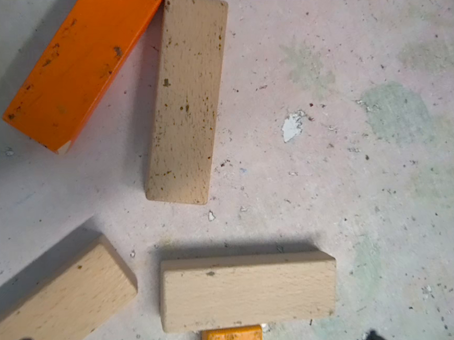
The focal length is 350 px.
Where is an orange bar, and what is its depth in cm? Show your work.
Pixel: (72, 75)
Endpoints: (60, 28), (120, 67)
Size in pixels = sqrt((120 - 60)^2 + (67 - 28)^2) = 72 px
True size ≈ 2.9 cm
Distance = focal length * true size / size in pixels = 350 * 2.9 / 72 = 14.1 cm
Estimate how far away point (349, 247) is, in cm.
19.5
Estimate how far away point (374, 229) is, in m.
0.197
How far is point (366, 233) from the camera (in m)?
0.196
